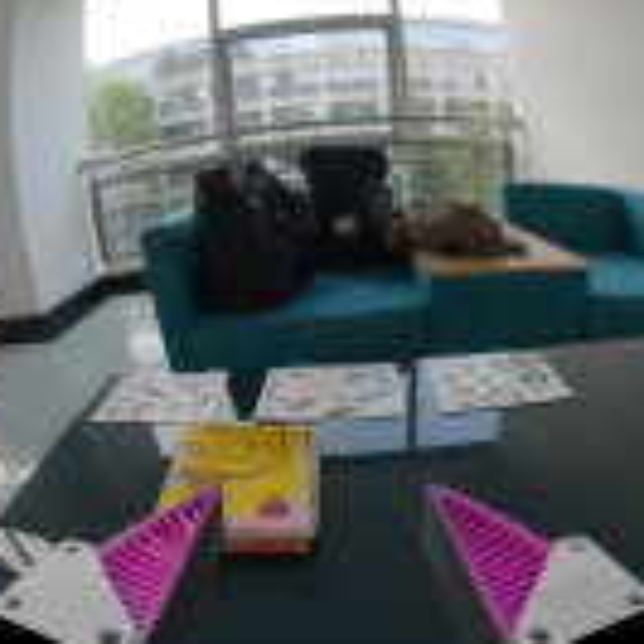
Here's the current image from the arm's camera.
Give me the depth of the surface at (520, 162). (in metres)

about 2.635 metres

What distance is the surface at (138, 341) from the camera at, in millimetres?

about 2127 millimetres

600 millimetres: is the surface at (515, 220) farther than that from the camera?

yes

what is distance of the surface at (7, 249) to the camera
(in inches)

about 83.8 inches

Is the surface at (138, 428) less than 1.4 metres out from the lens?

yes

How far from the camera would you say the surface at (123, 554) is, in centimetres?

about 9.5 centimetres

